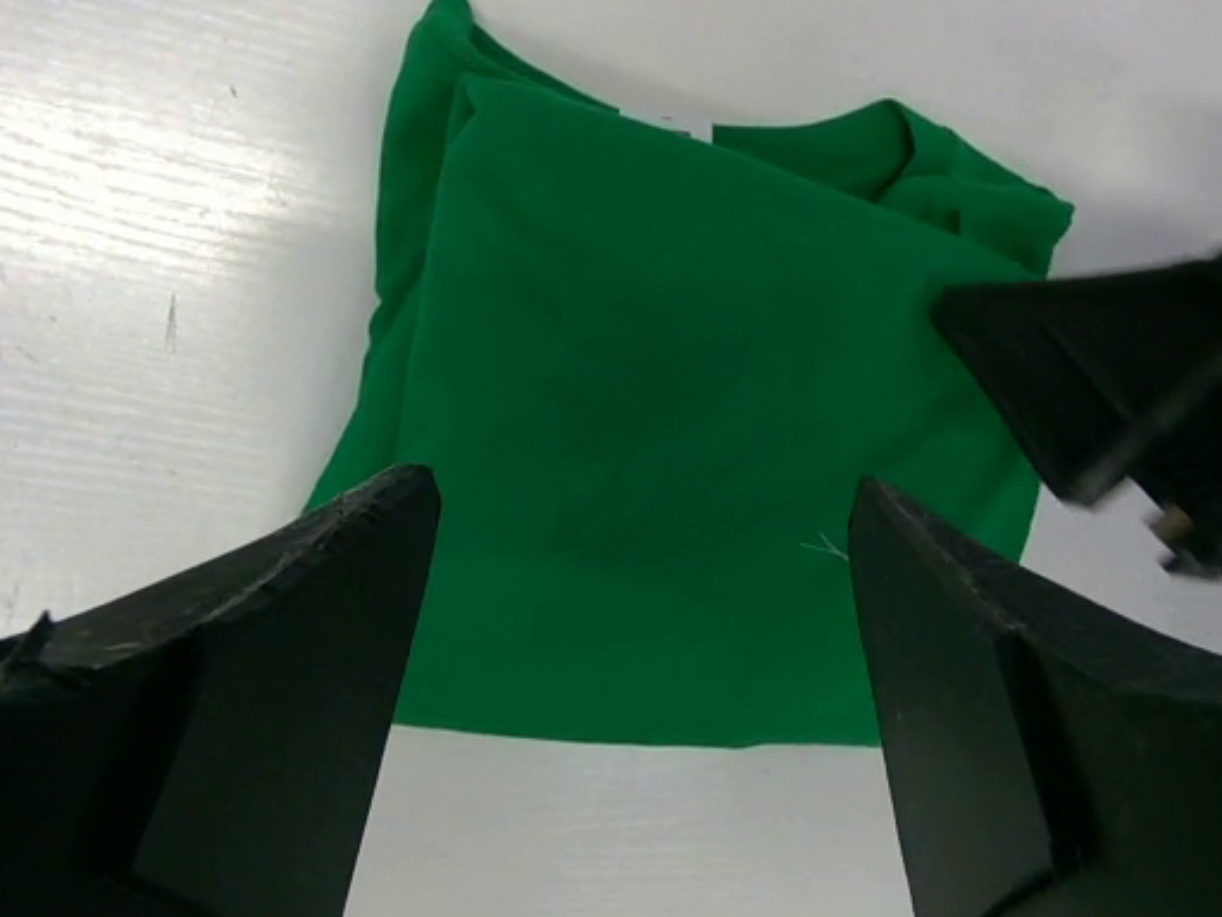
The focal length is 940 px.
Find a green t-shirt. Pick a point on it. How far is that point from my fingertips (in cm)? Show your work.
Where the fingertips would meet: pixel (638, 490), depth ≈ 14.9 cm
Green t-shirt: pixel (653, 341), depth ≈ 27.5 cm
Ahead = object depth - fingertip depth = 27.5 - 14.9 = 12.6 cm
Right of the fingertips ≈ -0.1 cm
Down from the fingertips ≈ -2.9 cm
Distance = sqrt(ahead^2 + right^2 + down^2) = sqrt(12.6^2 + (-0.1)^2 + (-2.9)^2) = 12.9 cm
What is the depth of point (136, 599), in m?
0.092
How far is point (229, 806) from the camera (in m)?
0.084
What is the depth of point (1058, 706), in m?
0.069
